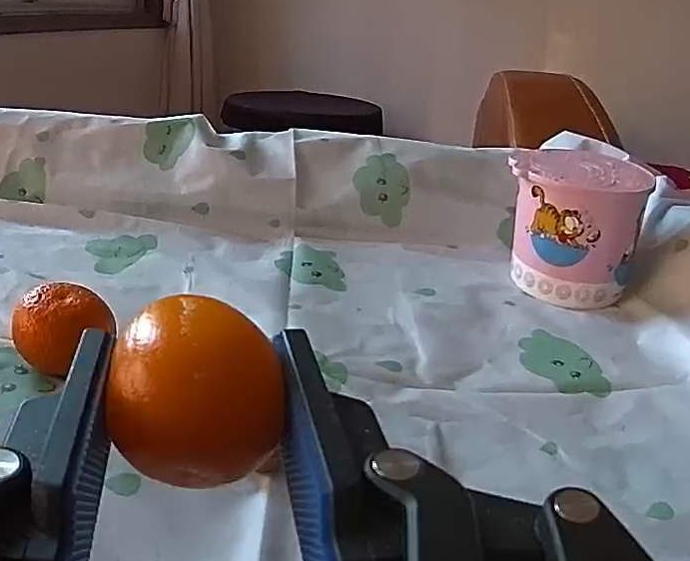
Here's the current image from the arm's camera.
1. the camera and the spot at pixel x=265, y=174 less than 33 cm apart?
No.
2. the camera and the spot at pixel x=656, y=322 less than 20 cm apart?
No.
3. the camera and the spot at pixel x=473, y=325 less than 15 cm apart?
No.
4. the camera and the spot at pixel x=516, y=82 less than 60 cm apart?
No.
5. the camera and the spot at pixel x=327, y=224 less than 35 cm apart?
No.
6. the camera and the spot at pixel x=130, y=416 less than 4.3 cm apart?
No.
